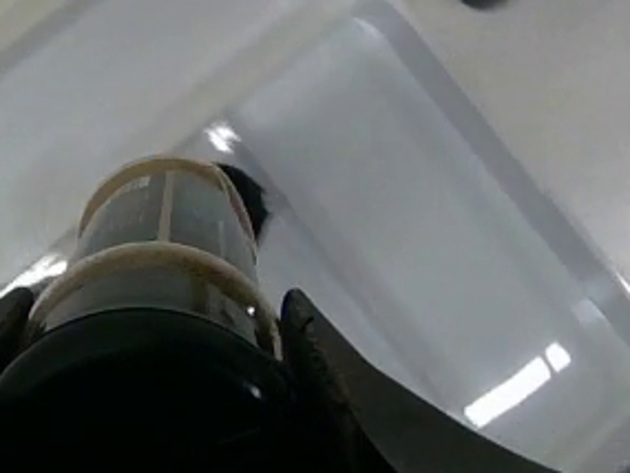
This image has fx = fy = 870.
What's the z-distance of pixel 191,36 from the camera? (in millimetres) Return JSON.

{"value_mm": 445}

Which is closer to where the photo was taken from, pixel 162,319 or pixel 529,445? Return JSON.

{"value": "pixel 162,319"}

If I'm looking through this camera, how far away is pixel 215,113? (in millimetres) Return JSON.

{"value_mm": 447}

